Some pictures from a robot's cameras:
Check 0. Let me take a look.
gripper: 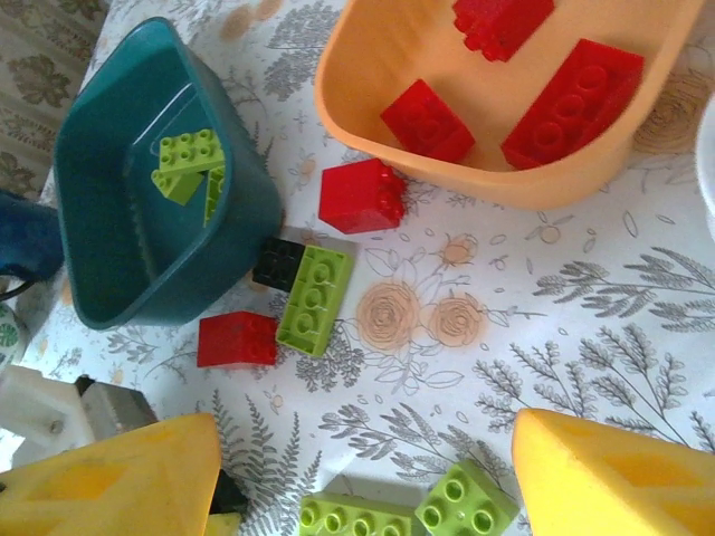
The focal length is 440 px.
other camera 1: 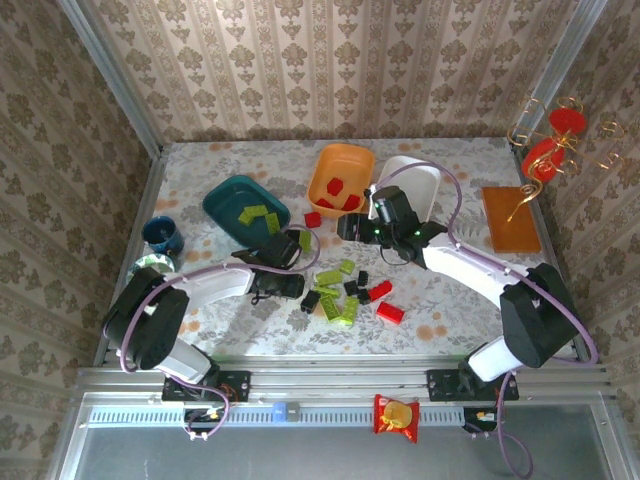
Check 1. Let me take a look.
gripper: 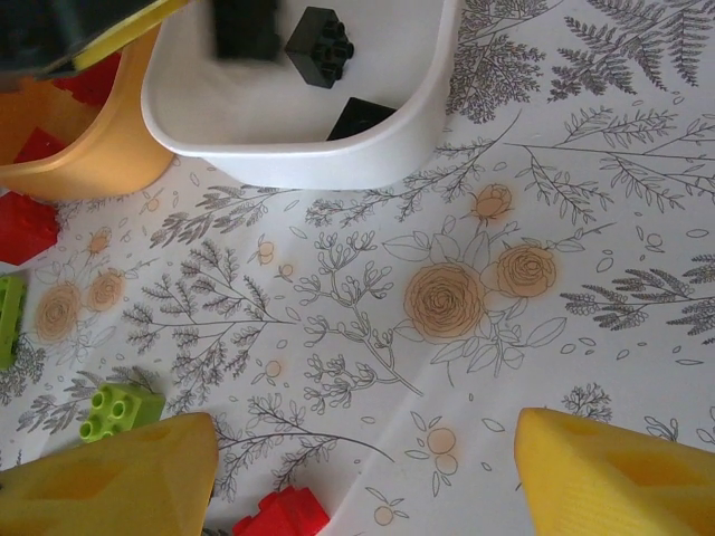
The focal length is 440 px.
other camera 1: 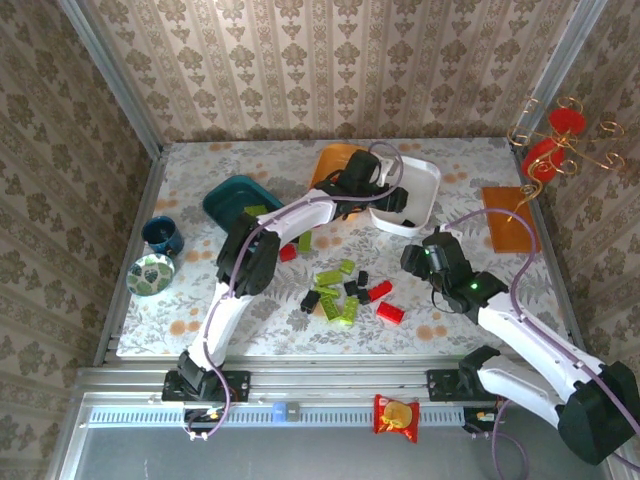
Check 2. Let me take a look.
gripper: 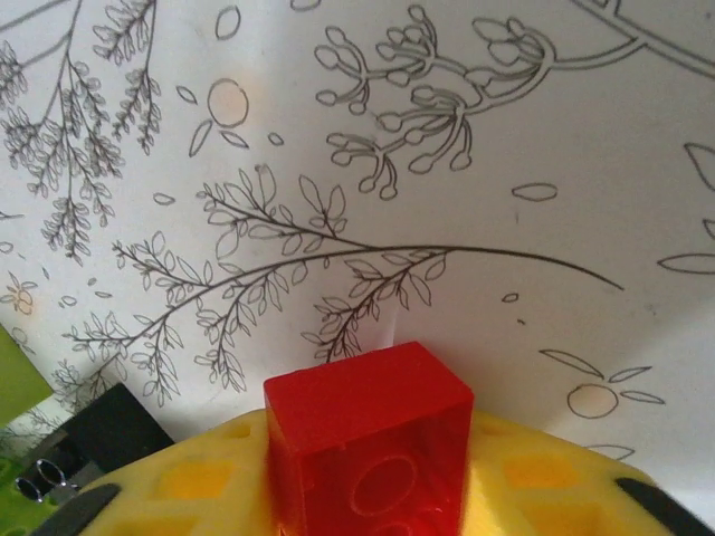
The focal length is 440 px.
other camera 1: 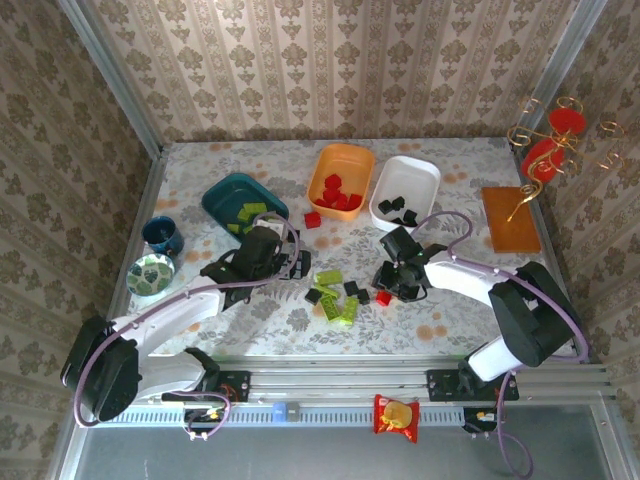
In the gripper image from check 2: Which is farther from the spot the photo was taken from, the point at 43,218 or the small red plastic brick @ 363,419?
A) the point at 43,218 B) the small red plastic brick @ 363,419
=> A
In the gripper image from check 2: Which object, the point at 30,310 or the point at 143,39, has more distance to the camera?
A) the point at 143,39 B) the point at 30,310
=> B
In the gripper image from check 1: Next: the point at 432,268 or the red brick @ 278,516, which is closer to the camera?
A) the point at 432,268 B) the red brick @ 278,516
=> B
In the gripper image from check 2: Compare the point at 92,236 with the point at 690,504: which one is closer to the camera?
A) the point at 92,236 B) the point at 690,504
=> B
